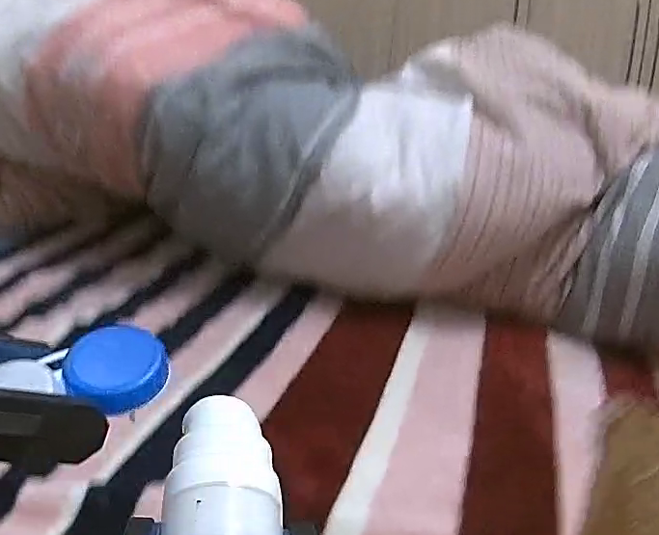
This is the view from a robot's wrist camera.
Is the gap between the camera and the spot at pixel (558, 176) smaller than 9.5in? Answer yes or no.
no
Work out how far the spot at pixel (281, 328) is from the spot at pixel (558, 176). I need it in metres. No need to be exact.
around 0.33m
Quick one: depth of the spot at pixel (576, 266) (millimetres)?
around 629mm
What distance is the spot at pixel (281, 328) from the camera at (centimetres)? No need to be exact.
around 57cm
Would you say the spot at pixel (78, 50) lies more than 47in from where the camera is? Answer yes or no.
no
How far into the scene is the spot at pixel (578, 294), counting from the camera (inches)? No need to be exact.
around 24in
